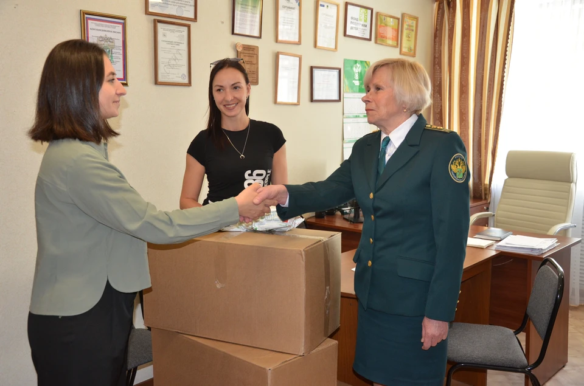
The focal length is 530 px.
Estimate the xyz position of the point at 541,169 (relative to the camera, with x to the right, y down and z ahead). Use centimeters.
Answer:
(192, -18, 406)

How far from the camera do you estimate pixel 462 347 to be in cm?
230

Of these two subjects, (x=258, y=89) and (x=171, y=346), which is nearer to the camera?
(x=171, y=346)

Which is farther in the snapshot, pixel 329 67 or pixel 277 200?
pixel 329 67

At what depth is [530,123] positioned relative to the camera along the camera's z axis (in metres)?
4.58

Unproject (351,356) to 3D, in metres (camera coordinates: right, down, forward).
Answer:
(0.29, 0.80, 2.58)

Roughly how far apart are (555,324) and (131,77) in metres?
2.68

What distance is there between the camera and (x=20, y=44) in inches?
90.5

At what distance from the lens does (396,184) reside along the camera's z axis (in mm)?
1714

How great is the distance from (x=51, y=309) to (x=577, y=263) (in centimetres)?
426

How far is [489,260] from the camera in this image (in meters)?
2.92

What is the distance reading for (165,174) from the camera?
9.58 ft

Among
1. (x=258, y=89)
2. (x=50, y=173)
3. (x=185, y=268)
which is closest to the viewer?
(x=50, y=173)

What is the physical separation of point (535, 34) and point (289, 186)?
11.6 ft

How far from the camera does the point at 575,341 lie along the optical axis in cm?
365

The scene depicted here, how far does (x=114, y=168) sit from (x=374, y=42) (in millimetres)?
3408

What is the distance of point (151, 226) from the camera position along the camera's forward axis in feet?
4.65

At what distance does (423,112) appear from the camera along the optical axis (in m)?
5.05

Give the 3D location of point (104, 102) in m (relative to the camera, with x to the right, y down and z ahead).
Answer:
(-0.52, -0.25, 1.46)

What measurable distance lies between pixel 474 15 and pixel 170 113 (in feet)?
10.5

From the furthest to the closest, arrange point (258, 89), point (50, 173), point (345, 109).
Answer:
point (345, 109) → point (258, 89) → point (50, 173)

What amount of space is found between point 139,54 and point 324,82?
63.0 inches

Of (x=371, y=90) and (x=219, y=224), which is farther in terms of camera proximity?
(x=371, y=90)
